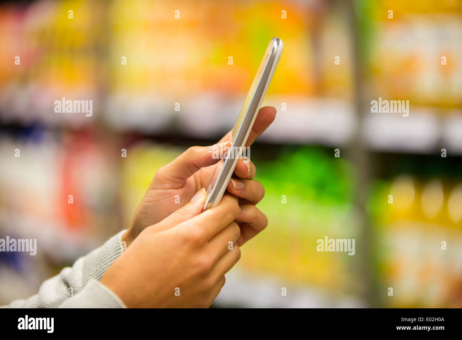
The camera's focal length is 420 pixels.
How long is it, the smartphone @ column 244, row 123? In m, please. Leave out the unit.
0.133
How far is the smartphone @ column 244, row 123 from me, looking through this camera? In m, please. Leave out the unit.
0.307
